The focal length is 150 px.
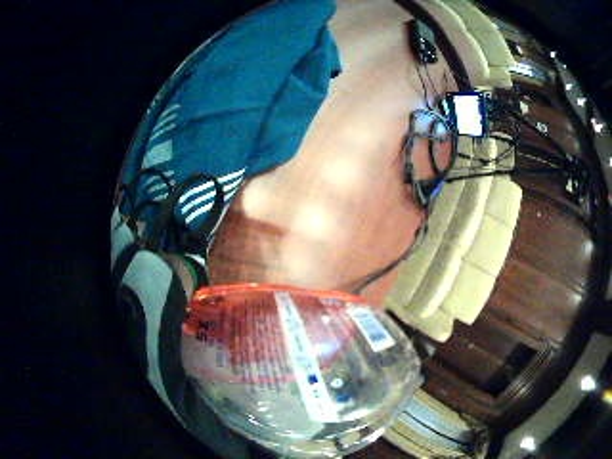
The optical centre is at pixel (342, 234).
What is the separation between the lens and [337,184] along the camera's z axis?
0.619 feet

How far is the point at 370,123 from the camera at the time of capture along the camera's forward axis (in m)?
0.170

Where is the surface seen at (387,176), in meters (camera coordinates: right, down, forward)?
(0.076, -0.097, 0.228)

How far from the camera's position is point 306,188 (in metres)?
0.170

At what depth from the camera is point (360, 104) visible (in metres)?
0.149

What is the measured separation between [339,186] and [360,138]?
0.075 metres

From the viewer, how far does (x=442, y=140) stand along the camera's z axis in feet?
0.864

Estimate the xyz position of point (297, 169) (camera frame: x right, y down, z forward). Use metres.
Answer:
(-0.052, -0.076, 0.156)

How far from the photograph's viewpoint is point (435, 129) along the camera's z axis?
23.3 centimetres

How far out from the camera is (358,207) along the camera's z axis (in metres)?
0.225

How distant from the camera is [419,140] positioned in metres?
0.233

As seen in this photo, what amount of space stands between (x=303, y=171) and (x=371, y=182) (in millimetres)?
110

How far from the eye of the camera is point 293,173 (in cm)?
15.5

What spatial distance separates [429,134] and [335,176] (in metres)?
0.238

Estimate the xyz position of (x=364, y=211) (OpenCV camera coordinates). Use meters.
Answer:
(0.036, -0.038, 0.235)
